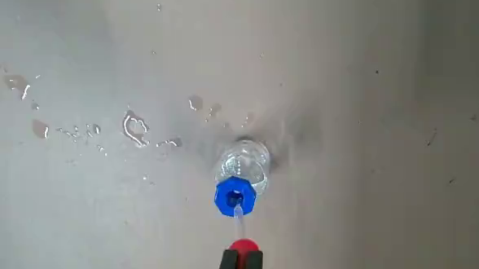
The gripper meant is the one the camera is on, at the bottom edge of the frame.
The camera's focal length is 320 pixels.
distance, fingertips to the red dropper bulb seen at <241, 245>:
0.4 inches
